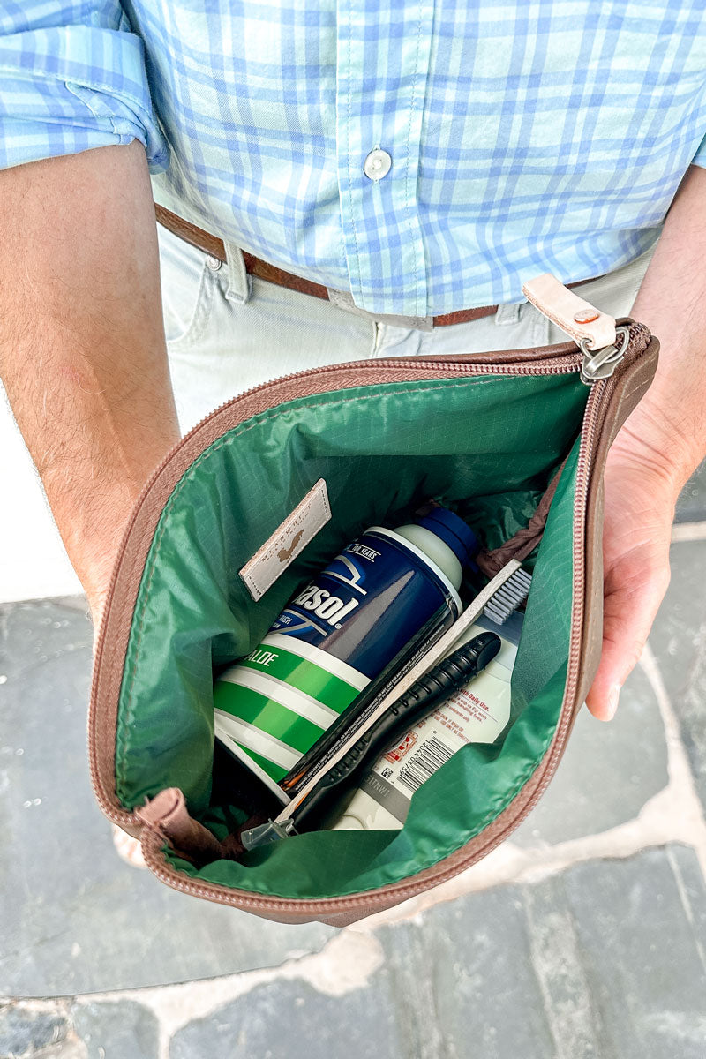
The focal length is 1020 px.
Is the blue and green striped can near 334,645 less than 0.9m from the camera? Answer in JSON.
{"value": true}
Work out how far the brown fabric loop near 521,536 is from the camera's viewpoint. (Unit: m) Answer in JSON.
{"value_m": 0.517}
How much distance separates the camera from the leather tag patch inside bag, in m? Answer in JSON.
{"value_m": 0.474}
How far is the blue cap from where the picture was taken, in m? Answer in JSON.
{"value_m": 0.509}
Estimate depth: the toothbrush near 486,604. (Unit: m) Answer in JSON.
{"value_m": 0.502}
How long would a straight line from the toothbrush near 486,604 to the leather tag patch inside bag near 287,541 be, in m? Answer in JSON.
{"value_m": 0.105}
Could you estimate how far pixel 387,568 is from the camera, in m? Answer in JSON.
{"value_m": 0.479}
